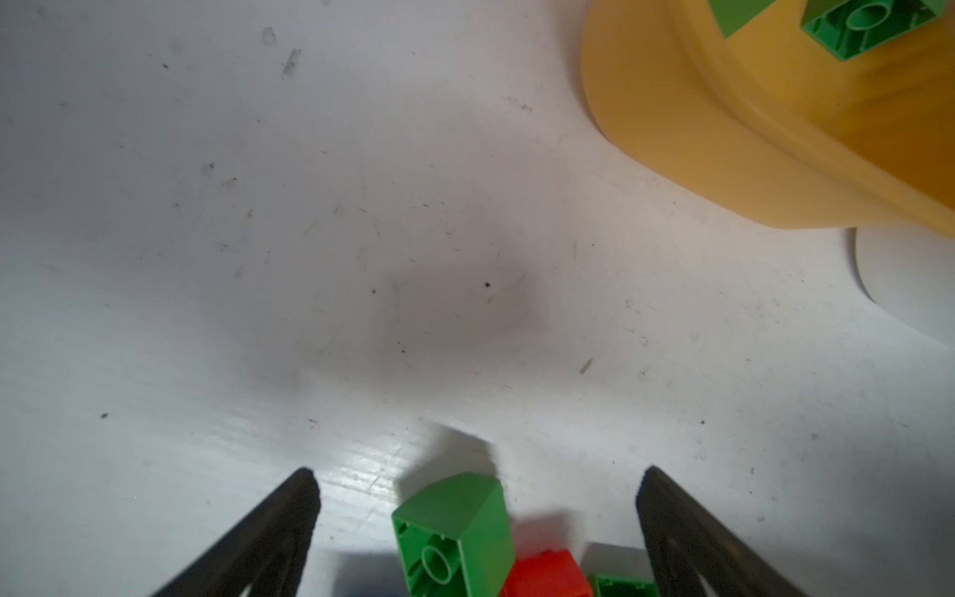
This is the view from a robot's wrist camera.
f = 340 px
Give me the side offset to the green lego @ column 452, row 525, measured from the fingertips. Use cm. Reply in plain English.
Best guess: 0.7 cm to the left.
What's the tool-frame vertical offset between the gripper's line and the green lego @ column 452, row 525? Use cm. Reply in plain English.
Looks like 2.7 cm down.
